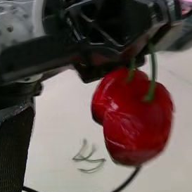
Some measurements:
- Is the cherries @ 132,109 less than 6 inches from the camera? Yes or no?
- yes
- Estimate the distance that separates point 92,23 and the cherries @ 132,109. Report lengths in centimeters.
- It's about 4.0 centimeters.
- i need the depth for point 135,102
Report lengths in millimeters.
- It's roughly 95 millimeters from the lens.
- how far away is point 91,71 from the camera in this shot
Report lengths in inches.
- The camera is 5.3 inches from point 91,71.
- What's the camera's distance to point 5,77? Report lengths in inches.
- Approximately 5.2 inches.
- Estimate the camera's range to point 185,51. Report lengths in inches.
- 24.6 inches.
